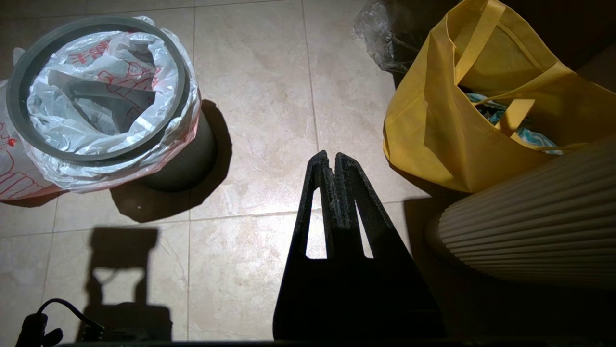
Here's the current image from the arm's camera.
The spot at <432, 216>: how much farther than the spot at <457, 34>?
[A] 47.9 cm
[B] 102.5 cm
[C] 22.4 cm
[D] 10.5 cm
[C] 22.4 cm
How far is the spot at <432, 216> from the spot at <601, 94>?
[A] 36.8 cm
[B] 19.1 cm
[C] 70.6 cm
[A] 36.8 cm
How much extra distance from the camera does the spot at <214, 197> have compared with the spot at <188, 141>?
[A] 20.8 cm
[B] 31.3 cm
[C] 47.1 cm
[A] 20.8 cm
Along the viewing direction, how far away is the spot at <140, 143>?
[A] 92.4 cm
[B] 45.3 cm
[B] 45.3 cm
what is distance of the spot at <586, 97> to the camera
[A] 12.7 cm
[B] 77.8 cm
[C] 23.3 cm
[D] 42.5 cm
[D] 42.5 cm
